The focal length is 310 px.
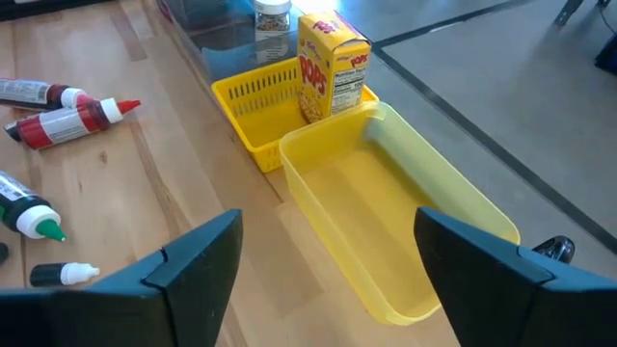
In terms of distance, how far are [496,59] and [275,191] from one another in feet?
7.28

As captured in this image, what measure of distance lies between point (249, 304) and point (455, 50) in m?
2.24

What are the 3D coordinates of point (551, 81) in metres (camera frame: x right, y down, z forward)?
(1.494, -0.544, 1.883)

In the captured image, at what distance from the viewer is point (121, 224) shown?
30.1 centimetres

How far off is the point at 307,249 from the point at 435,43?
2179mm

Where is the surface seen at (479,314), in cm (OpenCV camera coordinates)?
(4.2, 3.5, 7.6)

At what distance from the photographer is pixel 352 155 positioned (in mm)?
358

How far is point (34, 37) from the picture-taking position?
479 mm

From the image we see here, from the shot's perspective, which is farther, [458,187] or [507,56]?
[507,56]

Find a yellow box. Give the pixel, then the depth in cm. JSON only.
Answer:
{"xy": [333, 63], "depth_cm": 27.9}

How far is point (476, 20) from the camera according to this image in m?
2.28

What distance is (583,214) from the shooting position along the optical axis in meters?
1.33

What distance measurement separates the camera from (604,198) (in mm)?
1388

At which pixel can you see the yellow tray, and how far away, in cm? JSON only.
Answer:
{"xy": [386, 222], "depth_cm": 31.3}

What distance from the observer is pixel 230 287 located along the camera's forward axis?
92mm

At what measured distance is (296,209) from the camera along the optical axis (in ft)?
1.05

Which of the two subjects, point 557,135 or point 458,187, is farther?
point 557,135

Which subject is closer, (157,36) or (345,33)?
(345,33)

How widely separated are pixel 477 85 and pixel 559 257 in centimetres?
185.7
